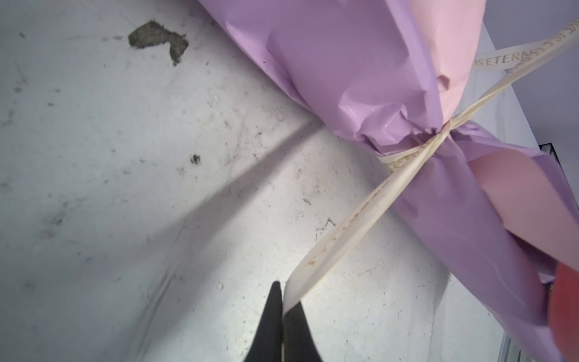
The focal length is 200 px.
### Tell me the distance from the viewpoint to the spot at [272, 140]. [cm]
15.2

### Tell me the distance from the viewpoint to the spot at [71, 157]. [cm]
10.1

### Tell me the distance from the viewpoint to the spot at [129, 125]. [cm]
11.4

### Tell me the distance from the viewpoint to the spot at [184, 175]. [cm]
12.2

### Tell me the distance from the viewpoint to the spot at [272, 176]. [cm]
14.7

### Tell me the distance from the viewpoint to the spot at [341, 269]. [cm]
16.2

